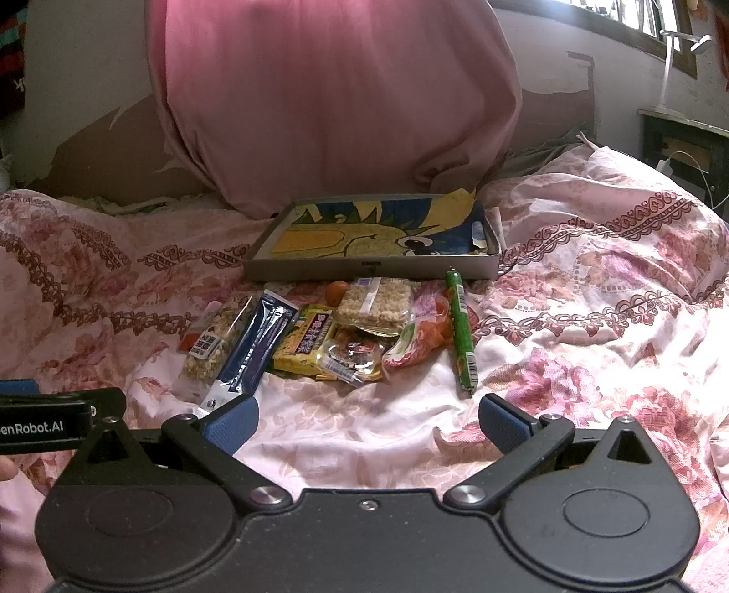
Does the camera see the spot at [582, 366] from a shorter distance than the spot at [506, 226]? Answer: Yes
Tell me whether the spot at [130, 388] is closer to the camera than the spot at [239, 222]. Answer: Yes
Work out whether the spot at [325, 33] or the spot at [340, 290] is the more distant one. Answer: spot at [325, 33]
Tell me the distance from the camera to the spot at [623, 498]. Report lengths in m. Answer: 0.045
